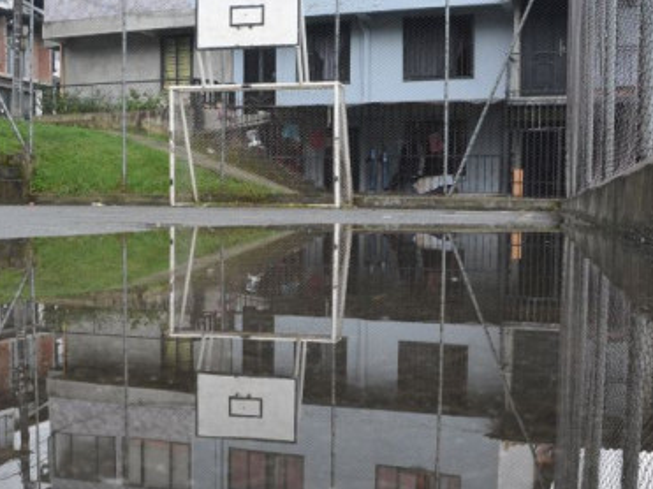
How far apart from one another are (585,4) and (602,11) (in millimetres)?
1705

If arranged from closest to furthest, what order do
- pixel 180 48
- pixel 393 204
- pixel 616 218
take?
1. pixel 616 218
2. pixel 393 204
3. pixel 180 48

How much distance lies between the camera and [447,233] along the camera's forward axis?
779cm

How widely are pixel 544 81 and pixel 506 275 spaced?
59.5 feet

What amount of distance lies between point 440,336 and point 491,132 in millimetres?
20851

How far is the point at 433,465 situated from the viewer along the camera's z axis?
3.81ft

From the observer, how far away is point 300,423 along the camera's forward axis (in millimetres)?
1393

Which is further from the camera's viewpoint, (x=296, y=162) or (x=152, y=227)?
(x=296, y=162)

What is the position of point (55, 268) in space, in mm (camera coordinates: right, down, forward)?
(-1036, 90, 3978)

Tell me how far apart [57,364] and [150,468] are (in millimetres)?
820

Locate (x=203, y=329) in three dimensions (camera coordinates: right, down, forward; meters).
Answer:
(-0.28, 0.20, 2.41)

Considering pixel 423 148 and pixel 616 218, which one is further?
pixel 423 148

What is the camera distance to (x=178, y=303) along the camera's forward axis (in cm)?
297

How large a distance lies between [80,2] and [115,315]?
25.8m

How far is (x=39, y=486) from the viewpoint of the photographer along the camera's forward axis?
1031 millimetres

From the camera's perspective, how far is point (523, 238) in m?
6.98

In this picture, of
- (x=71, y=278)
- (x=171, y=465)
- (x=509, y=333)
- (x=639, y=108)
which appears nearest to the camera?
(x=171, y=465)

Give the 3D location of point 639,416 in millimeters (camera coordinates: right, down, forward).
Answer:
(445, 244, 1503)

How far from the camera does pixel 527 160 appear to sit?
22330mm

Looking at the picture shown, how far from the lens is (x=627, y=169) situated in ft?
17.4

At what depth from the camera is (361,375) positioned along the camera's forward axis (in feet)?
5.95

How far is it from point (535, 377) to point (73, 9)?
26.9m

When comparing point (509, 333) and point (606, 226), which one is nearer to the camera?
point (509, 333)
